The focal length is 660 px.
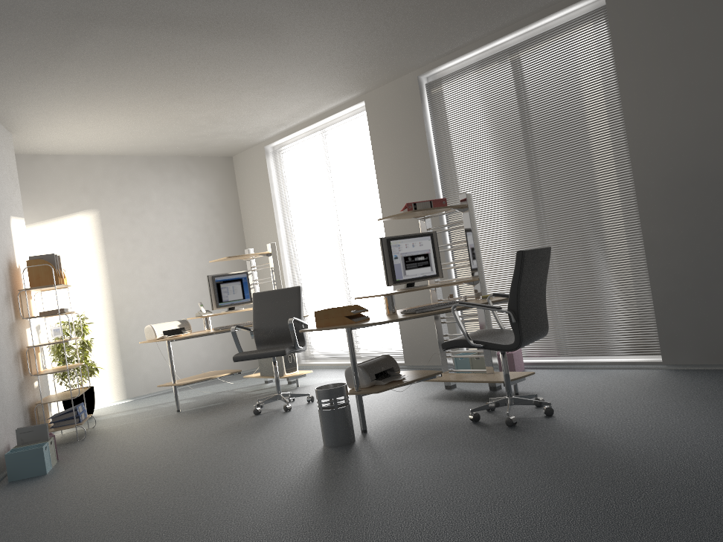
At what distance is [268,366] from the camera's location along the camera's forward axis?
7109 mm

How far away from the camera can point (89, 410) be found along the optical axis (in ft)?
23.1

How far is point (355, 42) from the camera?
5.52m

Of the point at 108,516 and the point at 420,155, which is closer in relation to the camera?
the point at 108,516

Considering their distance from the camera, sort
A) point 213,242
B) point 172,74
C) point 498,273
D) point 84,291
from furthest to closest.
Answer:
point 213,242 → point 84,291 → point 498,273 → point 172,74

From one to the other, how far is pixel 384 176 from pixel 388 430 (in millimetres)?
3371

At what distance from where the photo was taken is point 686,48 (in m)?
4.64

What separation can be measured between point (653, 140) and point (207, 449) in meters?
3.94

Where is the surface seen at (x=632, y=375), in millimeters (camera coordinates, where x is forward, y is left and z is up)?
(4935, -2036, -782)

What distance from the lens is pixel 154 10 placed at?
14.4 feet

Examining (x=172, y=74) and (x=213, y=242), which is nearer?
(x=172, y=74)

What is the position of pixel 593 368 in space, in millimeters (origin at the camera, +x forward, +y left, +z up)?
(5402, -1910, -801)

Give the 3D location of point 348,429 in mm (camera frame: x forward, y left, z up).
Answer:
(4174, 82, -1002)

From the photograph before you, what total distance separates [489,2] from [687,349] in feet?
9.92

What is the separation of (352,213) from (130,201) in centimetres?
284

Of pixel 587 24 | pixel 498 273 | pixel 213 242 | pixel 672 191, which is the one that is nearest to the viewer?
pixel 672 191

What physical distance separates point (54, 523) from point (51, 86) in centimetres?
363

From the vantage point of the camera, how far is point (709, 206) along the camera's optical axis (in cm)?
463

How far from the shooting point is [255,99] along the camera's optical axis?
22.0ft

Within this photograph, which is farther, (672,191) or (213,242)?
(213,242)

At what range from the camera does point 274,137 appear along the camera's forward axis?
27.7 feet

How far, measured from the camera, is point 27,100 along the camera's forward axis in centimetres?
575

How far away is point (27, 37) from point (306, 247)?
4.30 meters
